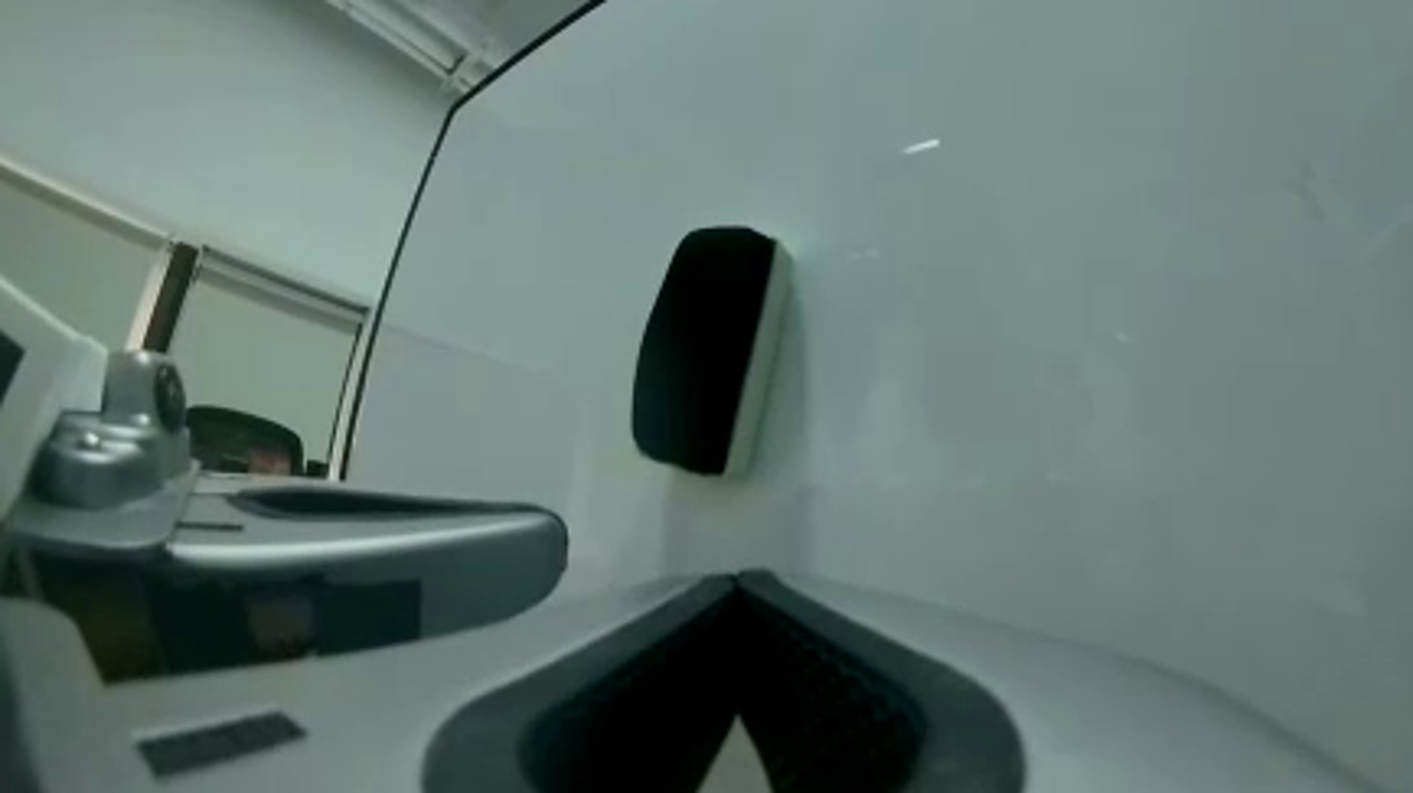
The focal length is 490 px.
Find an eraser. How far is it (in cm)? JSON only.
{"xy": [713, 350], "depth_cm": 21.5}
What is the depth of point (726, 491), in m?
0.223
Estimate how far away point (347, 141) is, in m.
1.758
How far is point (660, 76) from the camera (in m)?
0.360
